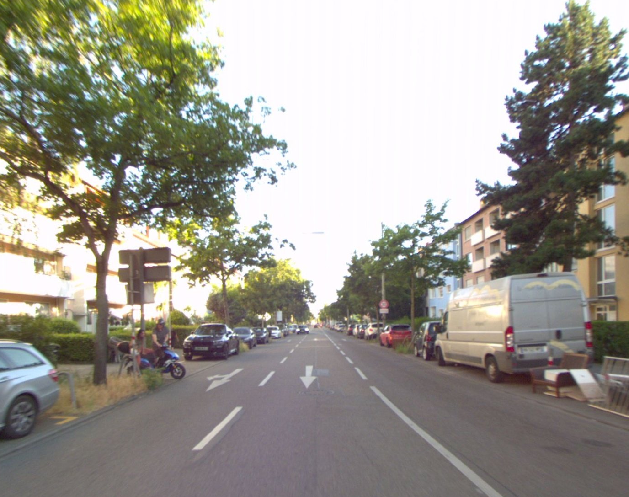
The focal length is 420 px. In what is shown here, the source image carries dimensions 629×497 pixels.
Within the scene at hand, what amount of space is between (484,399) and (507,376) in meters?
1.15

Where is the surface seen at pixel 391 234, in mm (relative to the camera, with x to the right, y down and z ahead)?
(3617, -542, 20779)

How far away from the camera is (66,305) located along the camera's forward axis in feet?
85.0

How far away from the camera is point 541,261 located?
60.1 ft

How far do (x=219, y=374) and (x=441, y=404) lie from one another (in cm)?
826

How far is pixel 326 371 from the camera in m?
13.5

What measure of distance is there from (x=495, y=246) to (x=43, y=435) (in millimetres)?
40507

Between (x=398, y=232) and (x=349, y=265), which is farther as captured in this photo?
(x=349, y=265)

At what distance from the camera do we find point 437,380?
12.0 meters

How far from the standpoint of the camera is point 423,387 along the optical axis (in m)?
10.7

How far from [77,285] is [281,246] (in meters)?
14.8

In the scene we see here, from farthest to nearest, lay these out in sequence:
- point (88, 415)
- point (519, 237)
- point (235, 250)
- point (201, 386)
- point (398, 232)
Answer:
point (235, 250) → point (398, 232) → point (519, 237) → point (201, 386) → point (88, 415)

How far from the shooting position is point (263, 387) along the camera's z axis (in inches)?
413

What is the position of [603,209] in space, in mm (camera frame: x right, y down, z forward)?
(16524, -1970, 25821)

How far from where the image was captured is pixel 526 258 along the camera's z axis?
2063 cm

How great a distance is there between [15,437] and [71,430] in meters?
1.10

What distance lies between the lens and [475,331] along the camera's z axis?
11.6 metres

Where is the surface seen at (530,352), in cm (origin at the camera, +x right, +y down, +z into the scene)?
(507, 249, 983)

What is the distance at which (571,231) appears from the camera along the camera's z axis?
19255 mm

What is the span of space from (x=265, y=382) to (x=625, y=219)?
21.8 m

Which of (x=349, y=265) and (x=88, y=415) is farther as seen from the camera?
(x=349, y=265)

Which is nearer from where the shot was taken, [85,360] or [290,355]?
[85,360]

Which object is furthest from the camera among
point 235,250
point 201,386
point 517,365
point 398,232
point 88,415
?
point 235,250
